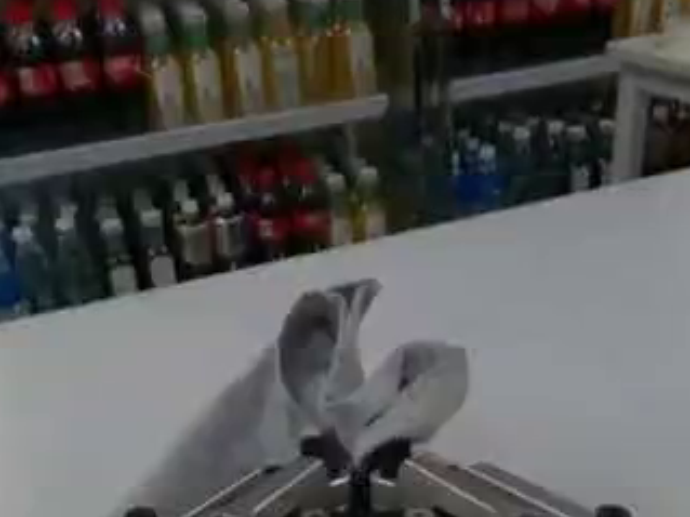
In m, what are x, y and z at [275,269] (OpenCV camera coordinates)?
(-0.056, 0.009, 0.577)

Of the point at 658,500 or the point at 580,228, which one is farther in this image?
the point at 580,228

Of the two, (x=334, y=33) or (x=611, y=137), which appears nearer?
(x=334, y=33)

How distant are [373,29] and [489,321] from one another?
1.00 m

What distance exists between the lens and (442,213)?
1.39m

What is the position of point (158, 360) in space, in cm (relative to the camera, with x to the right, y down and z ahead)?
(-12.4, 6.8, 46.9)

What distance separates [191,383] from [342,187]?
1.01 meters

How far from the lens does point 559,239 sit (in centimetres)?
58.9

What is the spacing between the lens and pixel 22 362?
0.48 metres

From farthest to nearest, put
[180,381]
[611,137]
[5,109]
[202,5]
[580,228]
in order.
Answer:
[611,137] → [202,5] → [5,109] → [580,228] → [180,381]

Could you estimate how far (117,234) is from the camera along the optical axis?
4.230 ft

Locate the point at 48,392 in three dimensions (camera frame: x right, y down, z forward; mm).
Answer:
(-188, 85, 442)

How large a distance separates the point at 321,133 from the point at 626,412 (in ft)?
4.10

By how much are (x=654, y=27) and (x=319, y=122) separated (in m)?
0.76

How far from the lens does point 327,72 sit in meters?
1.34

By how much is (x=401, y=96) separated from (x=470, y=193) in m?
0.28

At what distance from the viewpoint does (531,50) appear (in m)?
1.47

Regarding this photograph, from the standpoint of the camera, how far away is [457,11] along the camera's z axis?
138.0 cm

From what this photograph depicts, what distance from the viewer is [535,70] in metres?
1.44

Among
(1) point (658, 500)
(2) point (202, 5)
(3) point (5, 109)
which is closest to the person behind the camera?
(1) point (658, 500)

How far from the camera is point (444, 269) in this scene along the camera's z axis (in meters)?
0.56

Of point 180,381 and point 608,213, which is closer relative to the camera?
point 180,381

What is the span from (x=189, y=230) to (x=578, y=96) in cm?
98.2
